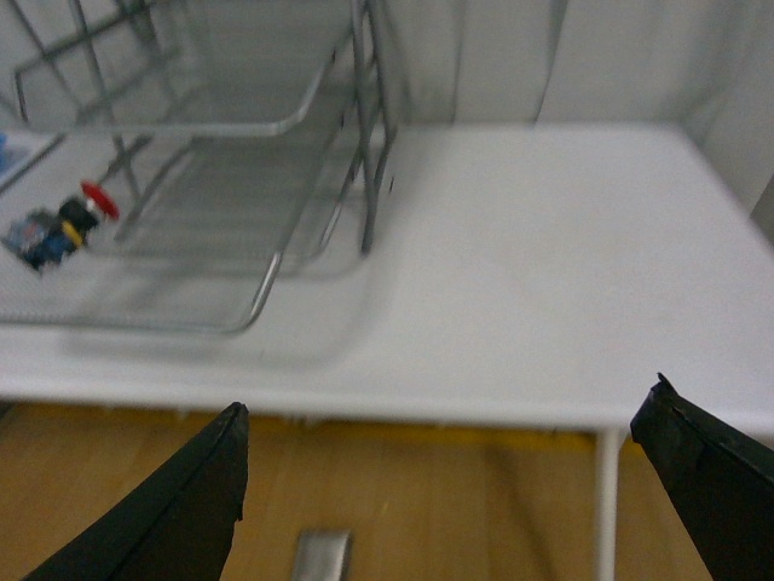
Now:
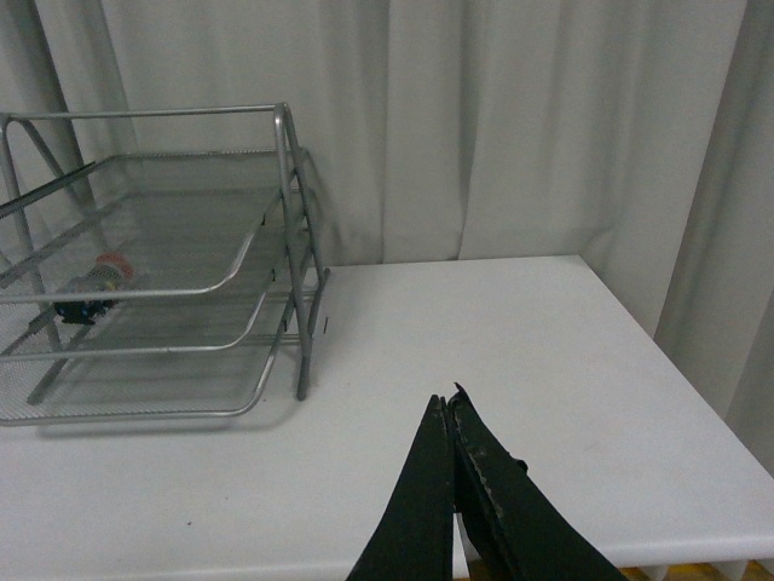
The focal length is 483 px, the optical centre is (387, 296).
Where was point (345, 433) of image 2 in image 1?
[407, 288]
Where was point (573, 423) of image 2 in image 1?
[644, 295]
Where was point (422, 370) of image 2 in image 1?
[489, 234]
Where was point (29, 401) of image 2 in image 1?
[115, 241]
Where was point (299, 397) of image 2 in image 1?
[363, 251]
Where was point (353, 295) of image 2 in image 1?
[421, 155]
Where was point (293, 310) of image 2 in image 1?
[360, 162]
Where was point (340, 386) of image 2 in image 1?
[404, 244]
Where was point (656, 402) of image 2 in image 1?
[739, 282]
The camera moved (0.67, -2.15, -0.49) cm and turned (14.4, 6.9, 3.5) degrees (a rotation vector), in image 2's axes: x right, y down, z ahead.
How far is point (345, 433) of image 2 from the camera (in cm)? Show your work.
Same point in image 1: (407, 288)
Lens distortion: small
Without the rotation = (407, 288) rotated by (-14.4, -6.9, -3.5) degrees = (351, 412)
Disparity in y = 412 − 433 = -21 px
Pixels from centre = 412 − 296 = 116 px
Depth = (focal length × move down − pixels from centre × move ahead) / disparity = (483 × (-2.15) − 116 × (-0.49)) / (-21) = (-1038.45 − (-56.84)) / (-21) = -981.61 / (-21) = 46.7 cm
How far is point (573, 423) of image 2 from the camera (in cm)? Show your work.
Same point in image 1: (644, 295)
Lens distortion: small
Without the rotation = (644, 295) rotated by (-14.4, -6.9, -3.5) degrees = (582, 402)
Disparity in y = 402 − 423 = -21 px
Pixels from centre = 402 − 296 = 106 px
Depth = (focal length × move down − pixels from centre × move ahead) / disparity = (483 × (-2.15) − 106 × (-0.49)) / (-21) = (-1038.45 − (-51.94)) / (-21) = -986.51 / (-21) = 47.0 cm
